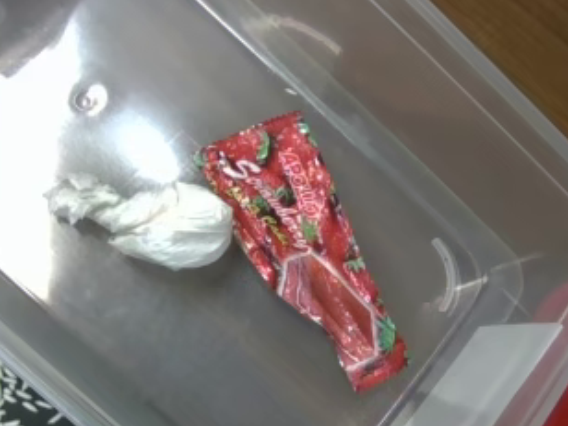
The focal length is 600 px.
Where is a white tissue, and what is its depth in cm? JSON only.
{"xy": [168, 225], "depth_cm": 24.5}
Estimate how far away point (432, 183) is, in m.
0.32
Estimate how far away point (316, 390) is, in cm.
28.4
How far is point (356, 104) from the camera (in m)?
0.31
